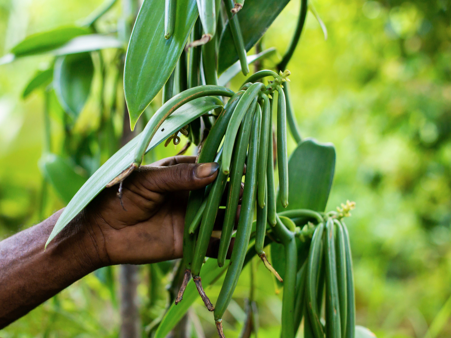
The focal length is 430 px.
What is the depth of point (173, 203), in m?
0.534
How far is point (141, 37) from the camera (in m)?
0.402
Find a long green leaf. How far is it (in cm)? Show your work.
Position in the image: (129, 156)
Edge pixels: (46, 241), (213, 96)
Span in pixels = √((213 - 46)² + (241 - 96)²) = 221 px
True span ≈ 19.0 cm
Distance from the camera = focal length × true span / span in pixels = 430 × 19.0 / 221 = 37.0 cm
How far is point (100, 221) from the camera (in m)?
0.479
